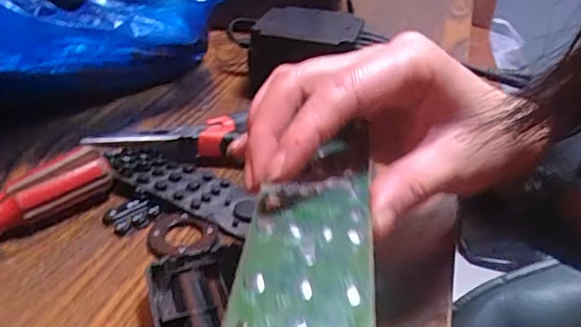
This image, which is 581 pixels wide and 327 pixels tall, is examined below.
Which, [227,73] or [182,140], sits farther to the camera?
[227,73]

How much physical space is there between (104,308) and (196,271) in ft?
0.135

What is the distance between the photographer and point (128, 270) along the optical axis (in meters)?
0.239

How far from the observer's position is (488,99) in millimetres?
197

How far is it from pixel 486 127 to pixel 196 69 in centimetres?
27.4

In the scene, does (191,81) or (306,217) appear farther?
(191,81)

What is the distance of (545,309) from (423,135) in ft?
1.140

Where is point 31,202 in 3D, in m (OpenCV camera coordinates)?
(-0.125, 0.019, 0.252)

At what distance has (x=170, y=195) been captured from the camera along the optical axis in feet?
0.894

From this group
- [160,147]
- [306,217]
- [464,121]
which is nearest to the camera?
[306,217]

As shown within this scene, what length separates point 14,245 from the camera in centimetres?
24.6

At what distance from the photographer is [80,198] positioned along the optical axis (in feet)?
0.874

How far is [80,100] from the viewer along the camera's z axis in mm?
346

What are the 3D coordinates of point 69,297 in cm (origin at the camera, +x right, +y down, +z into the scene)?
(-9.5, 5.8, 22.4)

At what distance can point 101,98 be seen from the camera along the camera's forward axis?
35.9 cm

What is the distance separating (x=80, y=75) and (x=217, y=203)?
0.482 ft

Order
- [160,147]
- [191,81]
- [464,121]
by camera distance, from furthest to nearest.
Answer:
[191,81] → [160,147] → [464,121]

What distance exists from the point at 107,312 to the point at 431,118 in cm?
15.4

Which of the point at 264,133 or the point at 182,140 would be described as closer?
the point at 264,133

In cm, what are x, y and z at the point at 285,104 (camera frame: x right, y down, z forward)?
(-0.2, -2.2, 19.2)

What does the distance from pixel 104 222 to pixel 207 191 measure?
5.4cm

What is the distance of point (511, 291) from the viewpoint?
18.56 inches

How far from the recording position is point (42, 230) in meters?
0.255
